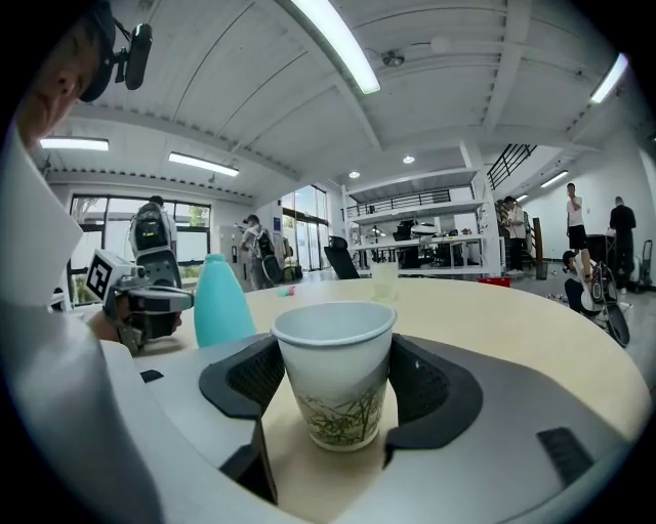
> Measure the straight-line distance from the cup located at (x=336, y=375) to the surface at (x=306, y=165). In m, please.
Approx. 3.71 m
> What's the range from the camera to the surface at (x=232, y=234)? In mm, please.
Approx. 3360 mm
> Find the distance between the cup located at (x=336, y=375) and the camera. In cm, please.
Approx. 6 cm
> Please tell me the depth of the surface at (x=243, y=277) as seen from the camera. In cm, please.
Approx. 365 cm
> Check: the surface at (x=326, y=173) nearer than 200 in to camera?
Yep
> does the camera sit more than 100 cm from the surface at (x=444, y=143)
Yep
